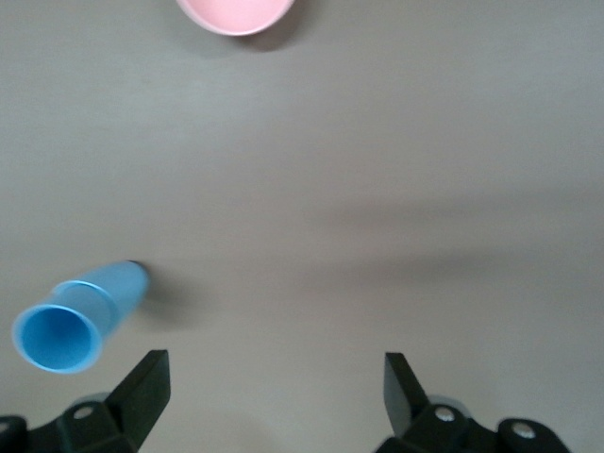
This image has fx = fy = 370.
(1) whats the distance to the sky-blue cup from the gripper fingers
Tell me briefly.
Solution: Around 0.351 meters, I'd say.
